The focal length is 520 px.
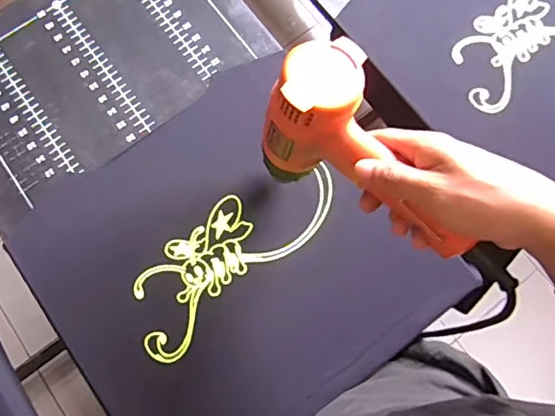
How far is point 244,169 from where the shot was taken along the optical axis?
0.601 meters

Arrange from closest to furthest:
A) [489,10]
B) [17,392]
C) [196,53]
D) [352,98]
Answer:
[352,98] → [17,392] → [196,53] → [489,10]

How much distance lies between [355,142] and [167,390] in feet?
1.075

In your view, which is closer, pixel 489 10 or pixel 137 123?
pixel 137 123

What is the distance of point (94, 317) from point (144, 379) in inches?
3.24

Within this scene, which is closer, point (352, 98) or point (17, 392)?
point (352, 98)

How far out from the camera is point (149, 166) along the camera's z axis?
58.0cm

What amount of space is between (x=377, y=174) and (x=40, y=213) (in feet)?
1.240

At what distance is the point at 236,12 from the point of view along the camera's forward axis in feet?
2.073

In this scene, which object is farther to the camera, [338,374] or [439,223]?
[338,374]

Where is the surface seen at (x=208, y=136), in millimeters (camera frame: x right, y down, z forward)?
(-82, -84, 600)

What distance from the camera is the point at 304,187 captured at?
23.93 inches

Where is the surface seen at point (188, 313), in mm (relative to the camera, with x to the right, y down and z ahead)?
(-98, 112, 569)

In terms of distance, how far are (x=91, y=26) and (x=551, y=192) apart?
514 mm

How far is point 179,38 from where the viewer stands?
618mm

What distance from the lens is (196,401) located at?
0.554 meters

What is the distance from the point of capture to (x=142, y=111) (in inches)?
23.43

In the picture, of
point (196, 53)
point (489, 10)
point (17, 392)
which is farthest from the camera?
point (489, 10)

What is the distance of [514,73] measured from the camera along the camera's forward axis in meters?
0.685

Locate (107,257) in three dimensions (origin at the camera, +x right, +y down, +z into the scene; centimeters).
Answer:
(-18.9, 5.5, 56.0)

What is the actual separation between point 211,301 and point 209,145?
0.175 m

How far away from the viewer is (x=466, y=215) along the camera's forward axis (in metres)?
0.365

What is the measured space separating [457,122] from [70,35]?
1.601 ft
